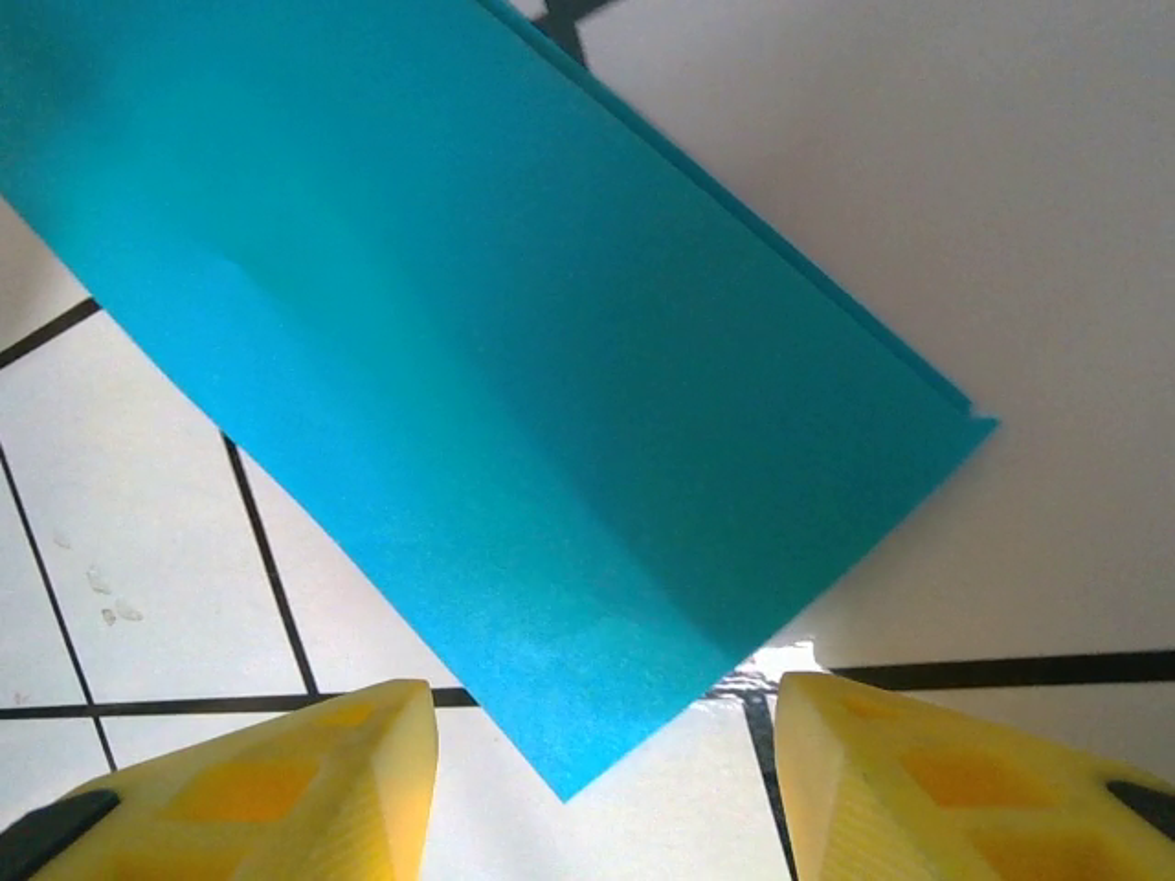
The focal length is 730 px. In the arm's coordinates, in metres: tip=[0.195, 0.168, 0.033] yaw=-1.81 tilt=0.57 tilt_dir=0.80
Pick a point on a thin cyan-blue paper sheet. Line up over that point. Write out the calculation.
Thin cyan-blue paper sheet: pixel (590, 421)
Going straight down, the gripper lands at: (671, 644)
Gap right in the picture ≈ -0.014 m
Gap up in the picture ≈ 0.035 m
Picture right, in the arm's axes = (cos(yaw), sin(yaw)) = (cos(-1.81), sin(-1.81)) = (-0.237, -0.972)
Picture up, in the arm's axes = (-sin(yaw), cos(yaw)) = (0.972, -0.237)
Move = gap right × picture right + gap up × picture up = -0.014 × (-0.237, -0.972) + 0.035 × (0.972, -0.237) = (0.037, 0.005) m
Goal = tip + move = (0.195, 0.168) + (0.037, 0.005) = (0.232, 0.173) m
Distance to move = √(0.037² + 0.005²) = 0.037 m
Lined up before the move (within 0.02 m)? 0.037 ≥ 0.02, so no
